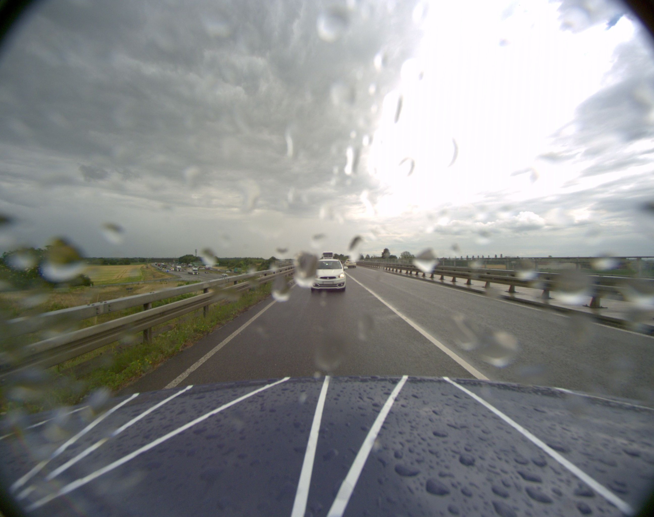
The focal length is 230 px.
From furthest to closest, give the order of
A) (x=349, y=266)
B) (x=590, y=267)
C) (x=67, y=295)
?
(x=67, y=295) → (x=349, y=266) → (x=590, y=267)

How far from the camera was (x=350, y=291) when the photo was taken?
11.2 metres

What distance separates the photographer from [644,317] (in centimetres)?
547

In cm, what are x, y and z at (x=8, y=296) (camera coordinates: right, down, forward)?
(-6952, 775, 4999)

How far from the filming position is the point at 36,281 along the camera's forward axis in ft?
221

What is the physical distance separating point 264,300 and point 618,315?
1037 cm

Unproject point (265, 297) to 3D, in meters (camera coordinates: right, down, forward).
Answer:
(-2.74, 1.58, 9.99)

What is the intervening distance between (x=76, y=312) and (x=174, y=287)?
79.3 ft

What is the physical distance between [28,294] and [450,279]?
3427 inches

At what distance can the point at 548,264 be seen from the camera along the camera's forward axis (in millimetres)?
10498

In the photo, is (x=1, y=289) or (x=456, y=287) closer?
(x=456, y=287)

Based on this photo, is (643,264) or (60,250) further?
(60,250)

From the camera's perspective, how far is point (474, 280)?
1048 centimetres

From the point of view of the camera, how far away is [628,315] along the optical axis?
5752 millimetres

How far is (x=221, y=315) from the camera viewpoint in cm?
693

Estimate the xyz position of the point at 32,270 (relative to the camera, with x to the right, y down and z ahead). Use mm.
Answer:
(-84665, 2731, 65789)

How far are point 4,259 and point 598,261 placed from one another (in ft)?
383

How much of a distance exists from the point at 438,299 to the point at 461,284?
4.92 metres

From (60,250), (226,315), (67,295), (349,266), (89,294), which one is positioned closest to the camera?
(226,315)

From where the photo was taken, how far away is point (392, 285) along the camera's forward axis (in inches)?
531

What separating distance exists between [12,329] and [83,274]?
48277 mm

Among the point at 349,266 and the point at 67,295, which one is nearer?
the point at 349,266

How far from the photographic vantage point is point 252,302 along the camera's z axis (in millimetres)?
8683
